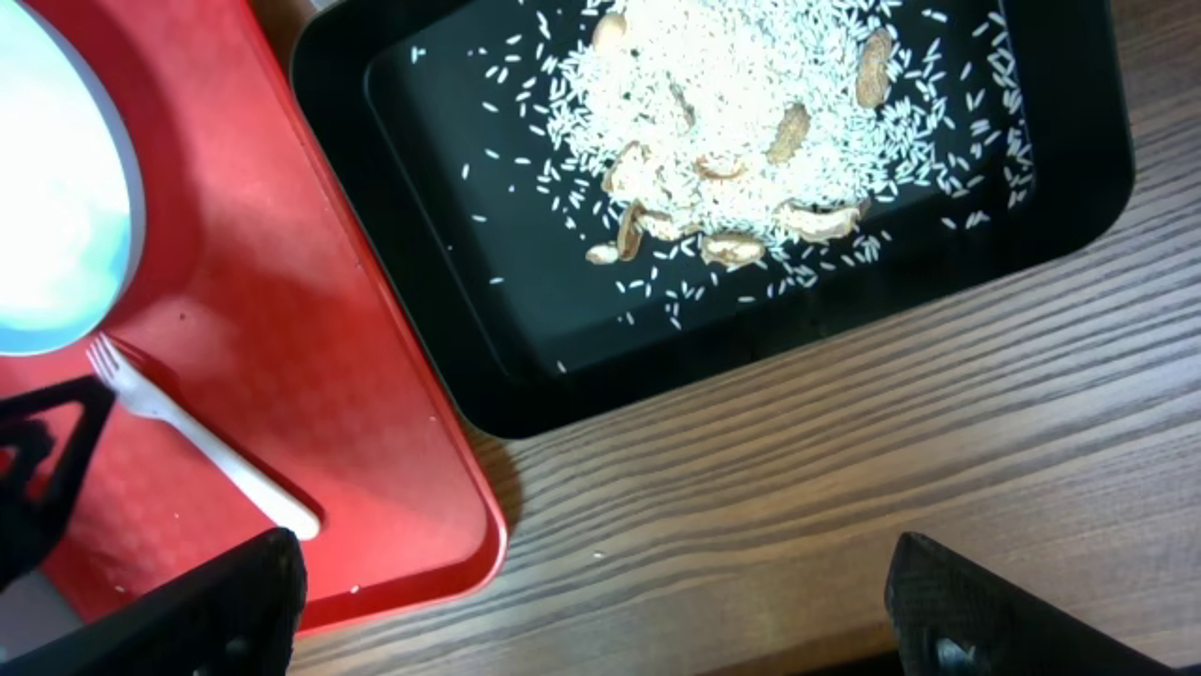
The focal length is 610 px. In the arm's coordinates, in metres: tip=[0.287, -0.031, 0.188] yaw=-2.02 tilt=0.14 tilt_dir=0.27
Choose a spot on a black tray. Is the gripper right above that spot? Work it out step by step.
Black tray: at (545, 363)
Spot straight below the gripper: (636, 277)
Offset right in the picture ≈ -0.044 m
Offset up in the picture ≈ -0.045 m
Picture right, in the arm's axes = (cos(yaw), sin(yaw)) = (cos(-2.02), sin(-2.02)) = (-0.434, -0.901)
Picture up, in the arm's axes = (-sin(yaw), cos(yaw)) = (0.901, -0.434)
Move = offset right * picture right + offset up * picture up = -0.044 * (-0.434, -0.901) + (-0.045) * (0.901, -0.434) = (-0.021, 0.059) m
Target = tip + move = (0.287, -0.031) + (-0.021, 0.059) = (0.266, 0.028) m
Distance to move = sqrt((-0.021)^2 + 0.059^2) = 0.063 m
Lined up (within 0.02 m)? 0.063 >= 0.02, so no
